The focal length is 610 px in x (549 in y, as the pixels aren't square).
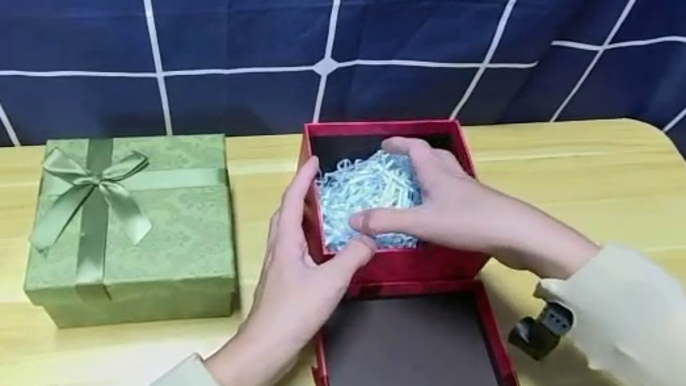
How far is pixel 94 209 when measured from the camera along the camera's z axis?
1.511ft

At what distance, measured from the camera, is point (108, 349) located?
0.510 meters

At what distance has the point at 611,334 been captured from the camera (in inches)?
15.51

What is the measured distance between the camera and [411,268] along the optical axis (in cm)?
52.7

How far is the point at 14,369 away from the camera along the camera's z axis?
483 millimetres

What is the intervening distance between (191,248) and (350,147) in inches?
8.32

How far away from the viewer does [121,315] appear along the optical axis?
0.480 meters

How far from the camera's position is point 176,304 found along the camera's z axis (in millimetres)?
482

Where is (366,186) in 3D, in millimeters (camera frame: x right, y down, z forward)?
(20, -7, 540)

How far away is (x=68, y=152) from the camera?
1.604ft

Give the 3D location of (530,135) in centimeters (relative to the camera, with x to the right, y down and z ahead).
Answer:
(21.5, -7.4, 72.1)

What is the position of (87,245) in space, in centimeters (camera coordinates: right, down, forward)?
(-19.1, 4.4, 44.5)

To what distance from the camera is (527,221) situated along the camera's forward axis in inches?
16.87

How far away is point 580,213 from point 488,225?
0.896 feet

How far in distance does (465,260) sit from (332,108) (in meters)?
0.221
